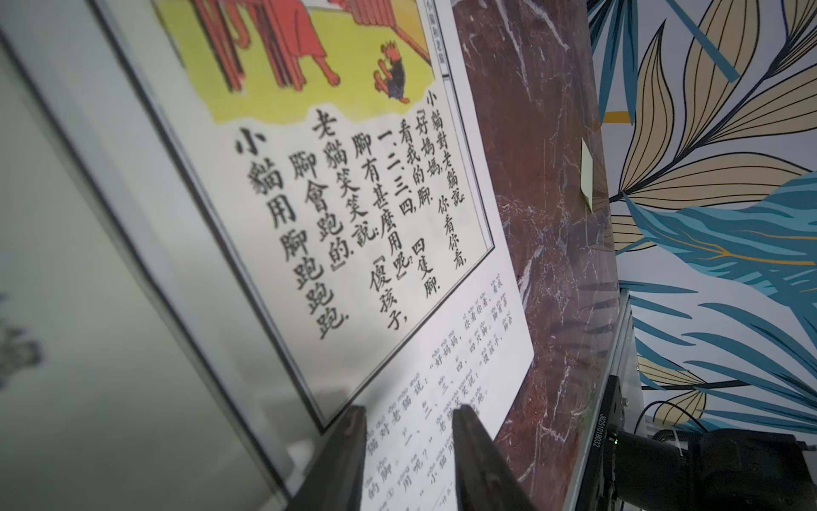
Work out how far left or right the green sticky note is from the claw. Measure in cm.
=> Right: 21.7 cm.
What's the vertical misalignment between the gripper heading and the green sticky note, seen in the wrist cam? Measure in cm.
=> Up: 3.5 cm.
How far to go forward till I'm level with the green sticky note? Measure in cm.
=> Approximately 30.0 cm.
